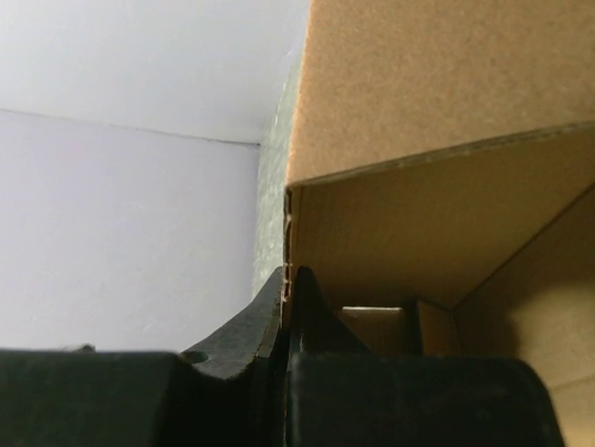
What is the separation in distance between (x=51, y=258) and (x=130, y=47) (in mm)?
372

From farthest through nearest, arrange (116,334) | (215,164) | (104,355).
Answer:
(215,164)
(116,334)
(104,355)

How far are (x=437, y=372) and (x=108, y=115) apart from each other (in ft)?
2.96

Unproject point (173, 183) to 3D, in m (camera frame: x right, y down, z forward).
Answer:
(-0.237, -0.076, 0.837)

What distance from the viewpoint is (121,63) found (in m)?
0.69

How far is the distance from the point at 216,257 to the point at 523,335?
682 millimetres

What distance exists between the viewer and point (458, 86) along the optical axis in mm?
82

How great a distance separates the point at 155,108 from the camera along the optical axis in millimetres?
807

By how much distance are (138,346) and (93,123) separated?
42.8cm

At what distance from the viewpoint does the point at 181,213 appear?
2.698 feet

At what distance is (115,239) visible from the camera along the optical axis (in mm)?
775

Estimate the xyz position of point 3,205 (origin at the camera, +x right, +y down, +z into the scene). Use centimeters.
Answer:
(-49.9, -3.0, 74.1)

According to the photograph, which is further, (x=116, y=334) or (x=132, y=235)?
(x=132, y=235)

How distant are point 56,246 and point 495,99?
0.81 metres

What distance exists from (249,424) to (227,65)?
0.71 meters

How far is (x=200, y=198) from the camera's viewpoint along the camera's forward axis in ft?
2.77

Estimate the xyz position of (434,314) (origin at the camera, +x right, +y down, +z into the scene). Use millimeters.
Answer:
(68, 45, 212)

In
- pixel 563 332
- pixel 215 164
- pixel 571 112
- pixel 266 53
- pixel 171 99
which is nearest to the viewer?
pixel 571 112

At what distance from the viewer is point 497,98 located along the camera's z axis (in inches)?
3.11

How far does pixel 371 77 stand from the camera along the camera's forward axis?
0.288ft

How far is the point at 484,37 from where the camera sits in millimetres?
84

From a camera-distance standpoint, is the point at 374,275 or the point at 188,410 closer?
the point at 188,410

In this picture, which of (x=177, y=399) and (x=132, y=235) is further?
(x=132, y=235)
